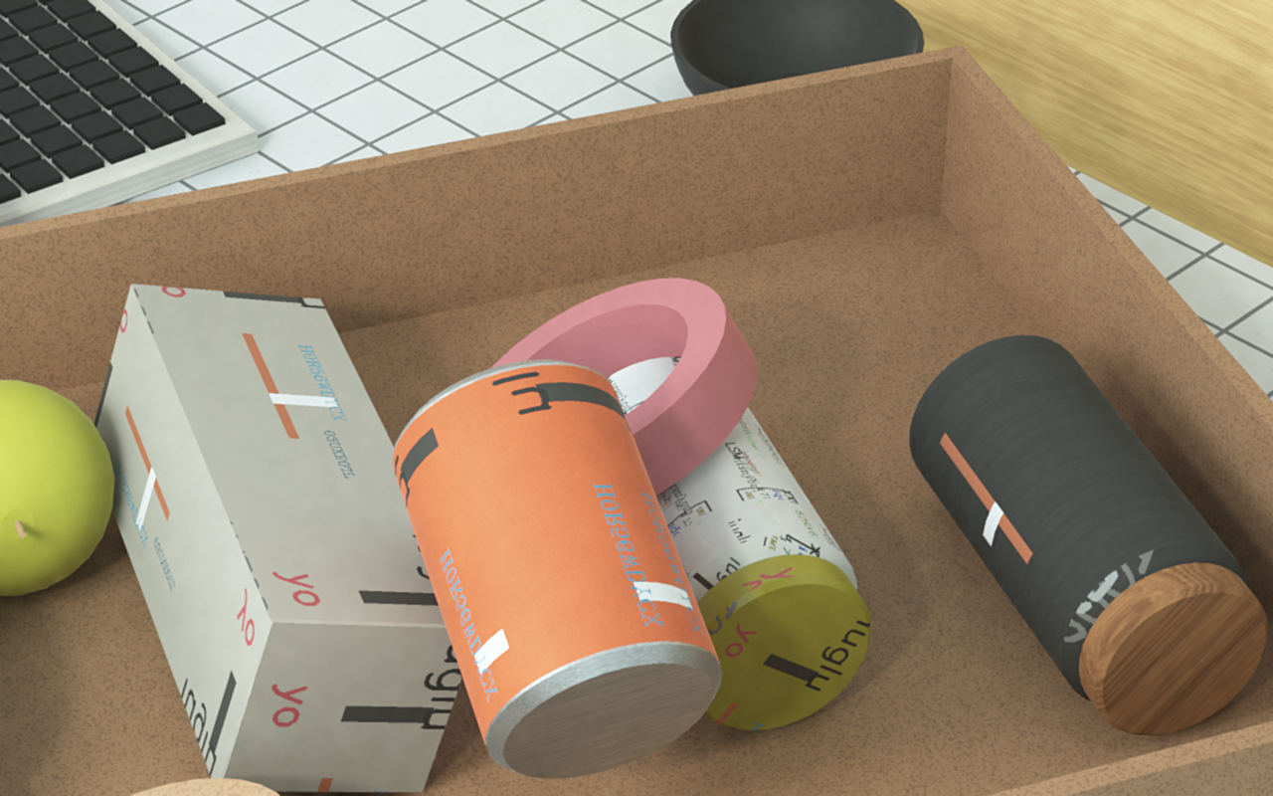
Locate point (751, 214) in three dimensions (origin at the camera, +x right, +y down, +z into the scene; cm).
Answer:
(4.6, -7.3, 126.7)

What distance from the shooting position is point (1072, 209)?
3.866 feet

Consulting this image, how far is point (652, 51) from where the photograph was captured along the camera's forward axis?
1407 millimetres

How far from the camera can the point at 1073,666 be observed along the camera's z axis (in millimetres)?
1034

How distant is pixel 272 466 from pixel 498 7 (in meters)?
0.454

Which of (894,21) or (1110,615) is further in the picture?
(894,21)

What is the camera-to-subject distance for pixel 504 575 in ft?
3.063

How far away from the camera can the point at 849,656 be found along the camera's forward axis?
103.7 centimetres

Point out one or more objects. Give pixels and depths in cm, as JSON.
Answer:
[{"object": "jar", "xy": [1088, 535], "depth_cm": 103.3}, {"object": "can", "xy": [554, 570], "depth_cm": 92.9}]

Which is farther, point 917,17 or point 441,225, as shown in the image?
point 917,17

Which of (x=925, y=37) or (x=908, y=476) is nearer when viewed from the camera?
(x=908, y=476)

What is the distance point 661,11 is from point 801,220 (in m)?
0.196

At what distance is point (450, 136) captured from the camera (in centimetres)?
134.9

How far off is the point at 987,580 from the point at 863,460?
79mm

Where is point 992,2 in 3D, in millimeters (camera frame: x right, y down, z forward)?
(173, -193, 1545)

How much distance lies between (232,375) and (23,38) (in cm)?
36.6

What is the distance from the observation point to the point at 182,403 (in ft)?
3.438

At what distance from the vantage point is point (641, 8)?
1.437 m
